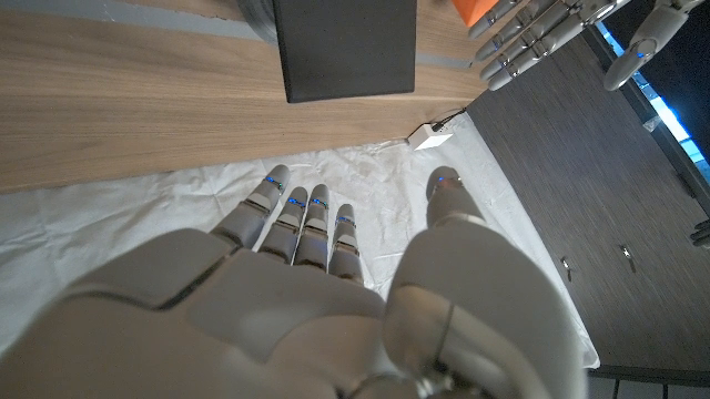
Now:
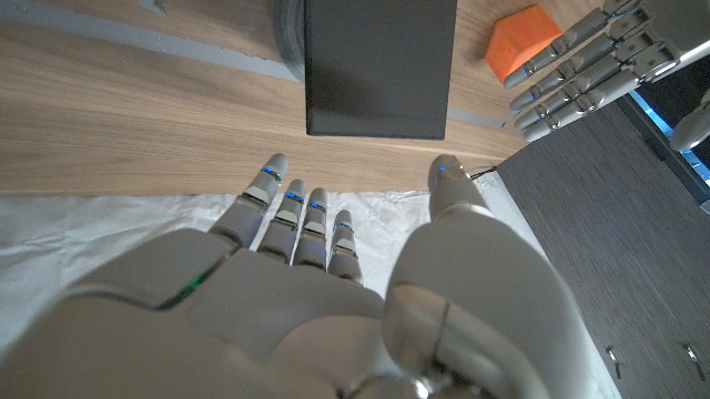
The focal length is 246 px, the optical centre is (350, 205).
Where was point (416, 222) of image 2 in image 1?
[394, 171]
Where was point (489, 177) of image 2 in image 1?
[460, 119]
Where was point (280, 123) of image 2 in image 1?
[250, 87]
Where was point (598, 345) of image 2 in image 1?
[554, 257]
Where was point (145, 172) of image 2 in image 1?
[115, 154]
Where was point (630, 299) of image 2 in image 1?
[581, 215]
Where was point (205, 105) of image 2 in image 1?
[168, 76]
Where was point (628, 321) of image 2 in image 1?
[578, 234]
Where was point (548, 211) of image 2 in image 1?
[515, 144]
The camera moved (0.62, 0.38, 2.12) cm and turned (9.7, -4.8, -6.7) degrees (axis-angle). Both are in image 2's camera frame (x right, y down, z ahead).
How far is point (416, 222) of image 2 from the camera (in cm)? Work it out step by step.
Match in image 1: (394, 171)
Lens distortion: small
Corrected for the turn = (394, 171) rotated by (-9.7, 4.8, 6.7) degrees = (417, 219)
Disparity in y = 219 - 222 = -3 px, too small to triangulate
Depth by eye ~ 67.9 cm
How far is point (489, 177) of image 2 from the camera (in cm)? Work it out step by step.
Match in image 1: (460, 119)
Lens distortion: small
Corrected for the turn = (460, 119) rotated by (-9.7, 4.8, 6.7) degrees = (488, 175)
Disparity in y = 175 - 177 = -2 px, too small to triangulate
Depth by eye ~ 87.8 cm
